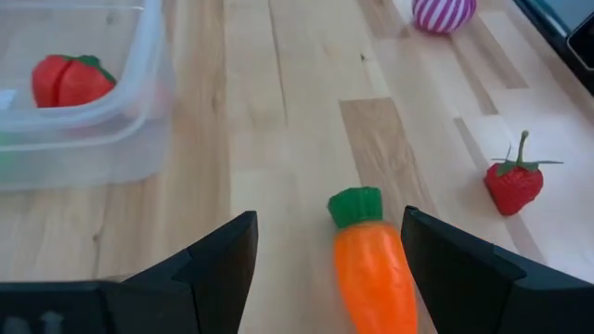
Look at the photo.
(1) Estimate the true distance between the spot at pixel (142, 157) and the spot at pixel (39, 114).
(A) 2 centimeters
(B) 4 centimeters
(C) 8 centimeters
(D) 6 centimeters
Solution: (D)
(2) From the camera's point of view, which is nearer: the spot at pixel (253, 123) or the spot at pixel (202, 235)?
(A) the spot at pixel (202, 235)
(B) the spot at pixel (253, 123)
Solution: (A)
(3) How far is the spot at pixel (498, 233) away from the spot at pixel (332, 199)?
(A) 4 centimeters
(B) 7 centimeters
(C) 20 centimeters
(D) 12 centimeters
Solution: (D)
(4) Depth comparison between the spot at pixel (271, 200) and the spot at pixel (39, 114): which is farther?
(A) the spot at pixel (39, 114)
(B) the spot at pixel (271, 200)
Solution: (B)
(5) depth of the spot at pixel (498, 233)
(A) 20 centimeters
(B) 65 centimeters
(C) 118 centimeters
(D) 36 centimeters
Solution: (A)
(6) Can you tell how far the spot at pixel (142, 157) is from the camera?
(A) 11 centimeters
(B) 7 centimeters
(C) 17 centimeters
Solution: (C)
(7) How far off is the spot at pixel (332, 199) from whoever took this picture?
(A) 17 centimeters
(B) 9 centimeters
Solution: (A)
